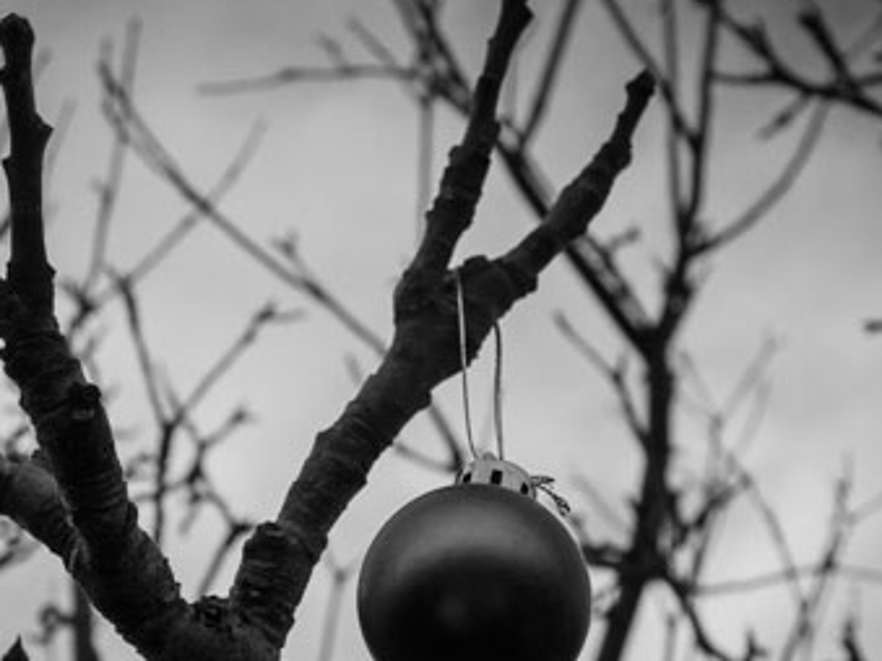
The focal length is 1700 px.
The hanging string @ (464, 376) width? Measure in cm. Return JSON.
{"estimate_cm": 1.1}
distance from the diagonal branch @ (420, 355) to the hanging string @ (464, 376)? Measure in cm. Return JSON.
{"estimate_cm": 3.1}
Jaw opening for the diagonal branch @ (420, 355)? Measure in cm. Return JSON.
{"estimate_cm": 1.8}
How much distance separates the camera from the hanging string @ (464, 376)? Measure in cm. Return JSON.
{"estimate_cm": 47.9}
